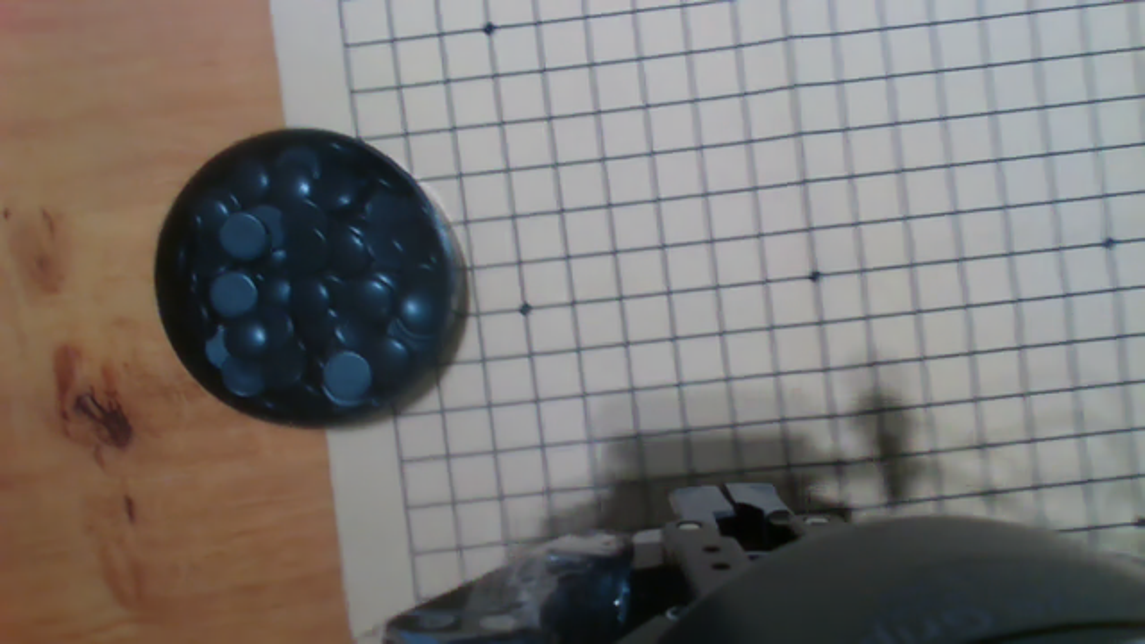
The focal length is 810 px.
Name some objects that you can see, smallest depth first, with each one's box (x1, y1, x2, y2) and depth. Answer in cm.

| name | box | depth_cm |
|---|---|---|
| round black bowl | [154, 131, 467, 426] | 36.4 |
| white grid board | [340, 0, 1145, 597] | 39.5 |

